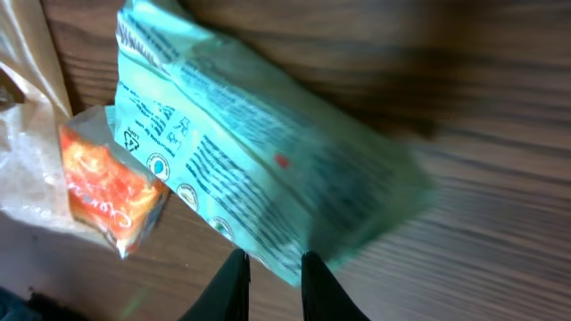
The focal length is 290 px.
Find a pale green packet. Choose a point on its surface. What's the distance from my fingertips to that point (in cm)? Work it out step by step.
Where the fingertips would meet: at (282, 265), depth ≈ 9.5 cm
Pale green packet: at (298, 182), depth ≈ 9.7 cm
Ahead = object depth − fingertip depth = 9.7 − 9.5 = 0.2 cm
Right of the fingertips ≈ 0.5 cm
Down from the fingertips ≈ -2.7 cm
Total distance = √(ahead² + right² + down²) = √(0.2² + 0.5² + (-2.7)²) = 2.8 cm
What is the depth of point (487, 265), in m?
0.112
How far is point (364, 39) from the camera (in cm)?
8.9
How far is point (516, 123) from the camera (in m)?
0.085
